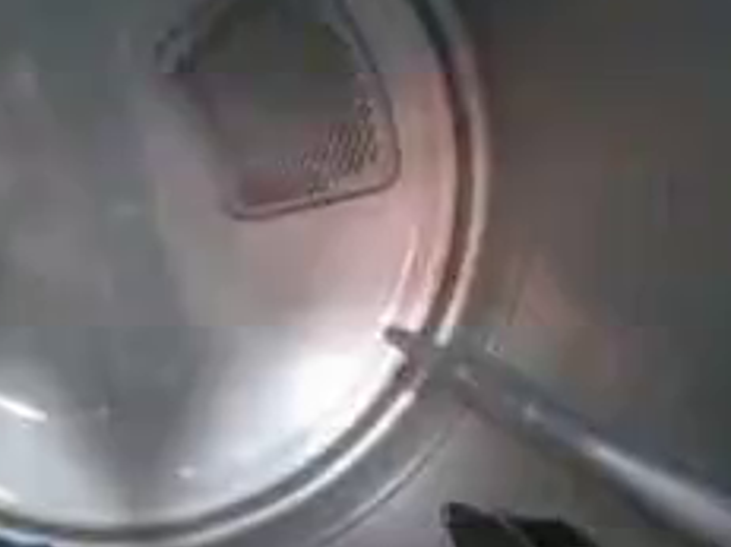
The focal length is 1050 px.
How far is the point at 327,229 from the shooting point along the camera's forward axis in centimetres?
97.4

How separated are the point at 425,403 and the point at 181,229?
10.50 inches

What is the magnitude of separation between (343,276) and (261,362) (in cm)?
11.0

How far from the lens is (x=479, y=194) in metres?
0.952

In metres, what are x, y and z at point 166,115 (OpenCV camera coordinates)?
(-0.180, -0.143, 0.924)

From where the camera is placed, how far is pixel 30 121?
89.5cm

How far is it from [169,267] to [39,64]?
0.718ft

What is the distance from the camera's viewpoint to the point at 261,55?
925mm

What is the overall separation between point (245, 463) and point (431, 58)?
404mm

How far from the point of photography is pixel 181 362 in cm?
96.9

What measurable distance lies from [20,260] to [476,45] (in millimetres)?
444

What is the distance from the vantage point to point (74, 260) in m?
0.930

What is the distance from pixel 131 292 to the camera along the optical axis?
0.948 m

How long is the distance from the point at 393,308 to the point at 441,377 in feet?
0.259

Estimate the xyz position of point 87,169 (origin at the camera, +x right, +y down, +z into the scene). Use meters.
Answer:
(-0.252, -0.094, 0.918)

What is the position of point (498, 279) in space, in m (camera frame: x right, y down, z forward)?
(0.108, 0.004, 0.932)

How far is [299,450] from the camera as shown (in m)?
0.980

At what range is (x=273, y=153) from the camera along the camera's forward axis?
946 millimetres
